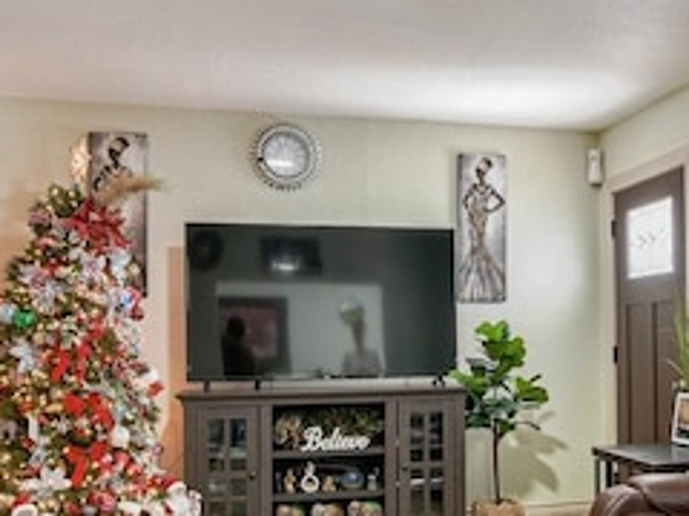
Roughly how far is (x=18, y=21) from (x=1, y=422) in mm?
1774

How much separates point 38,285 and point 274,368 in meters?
1.27

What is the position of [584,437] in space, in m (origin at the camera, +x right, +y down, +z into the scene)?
(1.58, 1.18, 5.67)

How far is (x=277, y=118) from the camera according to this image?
5.67 metres

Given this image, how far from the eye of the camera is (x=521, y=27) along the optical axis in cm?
398

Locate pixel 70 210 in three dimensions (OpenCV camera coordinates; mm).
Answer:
(-1251, -198, 4661)

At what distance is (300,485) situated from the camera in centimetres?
495

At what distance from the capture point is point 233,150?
5619mm

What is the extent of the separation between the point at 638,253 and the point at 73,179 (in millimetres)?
3282

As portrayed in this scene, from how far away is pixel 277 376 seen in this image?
5.15 m

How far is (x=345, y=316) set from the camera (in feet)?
17.2

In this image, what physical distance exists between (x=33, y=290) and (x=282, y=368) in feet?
4.34

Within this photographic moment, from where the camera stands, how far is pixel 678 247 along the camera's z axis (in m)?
4.73

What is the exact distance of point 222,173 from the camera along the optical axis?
5592mm

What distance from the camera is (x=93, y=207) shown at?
4.67 metres

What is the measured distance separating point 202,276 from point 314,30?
5.47 feet

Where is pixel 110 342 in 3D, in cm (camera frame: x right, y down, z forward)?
(-107, 42, 454)
